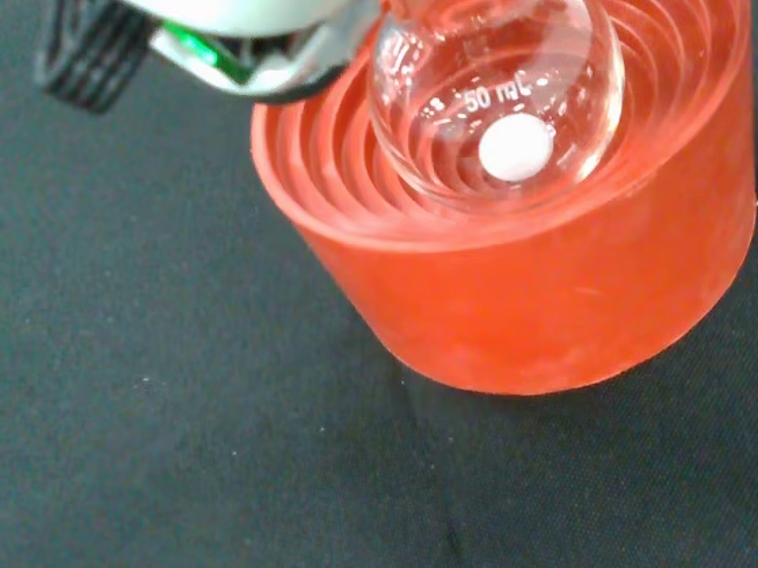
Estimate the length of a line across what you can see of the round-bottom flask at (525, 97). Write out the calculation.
True size ≈ 4.5 cm
Edge pixels: (370, 97), (621, 97)
Apparent size = 621 - 370 = 251 px
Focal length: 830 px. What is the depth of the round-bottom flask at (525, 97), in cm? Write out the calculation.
Distance = focal length · true size / apparent size = 830 · 4.5 / 251 = 14.9 cm
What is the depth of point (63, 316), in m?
0.225
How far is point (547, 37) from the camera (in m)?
0.142
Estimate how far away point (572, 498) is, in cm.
15.7
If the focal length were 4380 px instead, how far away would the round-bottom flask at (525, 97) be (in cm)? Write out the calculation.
Distance = focal length · true size / apparent size = 4380 · 4.5 / 251 = 78.5 cm
